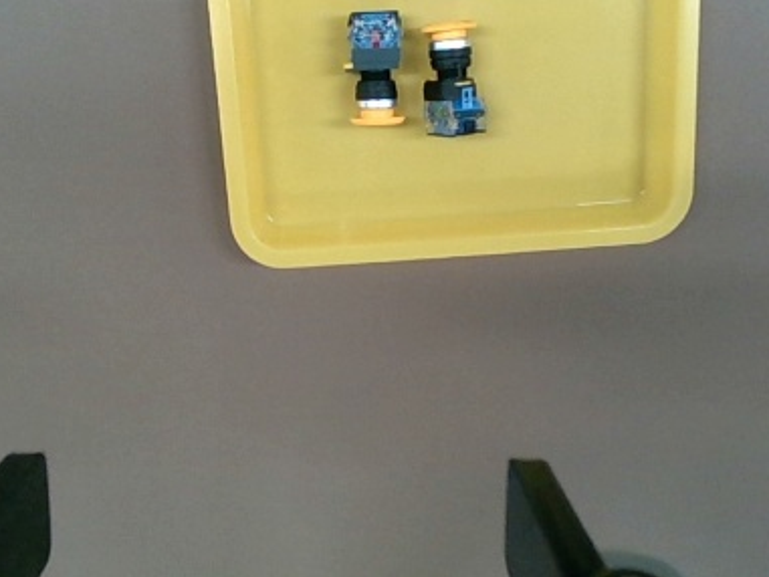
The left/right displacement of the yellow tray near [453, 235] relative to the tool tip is 10.0cm to the right.
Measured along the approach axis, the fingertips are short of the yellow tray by 40.7cm.
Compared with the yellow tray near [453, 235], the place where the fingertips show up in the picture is lower.
